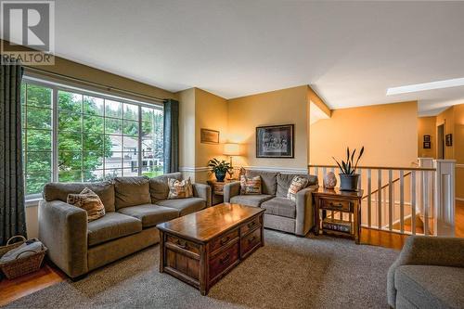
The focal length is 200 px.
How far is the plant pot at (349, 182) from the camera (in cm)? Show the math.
Opposite edges: (339, 182), (358, 182)
True span ≈ 28.2 cm
Span in the image = 358 − 339 = 19 px
Depth = focal length × true span ÷ span in the image = 200 × 28.2 ÷ 19 = 296.8 cm
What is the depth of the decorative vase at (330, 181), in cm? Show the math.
Opposite edges: (330, 171), (330, 189)
True span ≈ 30.3 cm
Span in the image = 189 − 171 = 18 px
Depth = focal length × true span ÷ span in the image = 200 × 30.3 ÷ 18 = 336.7 cm
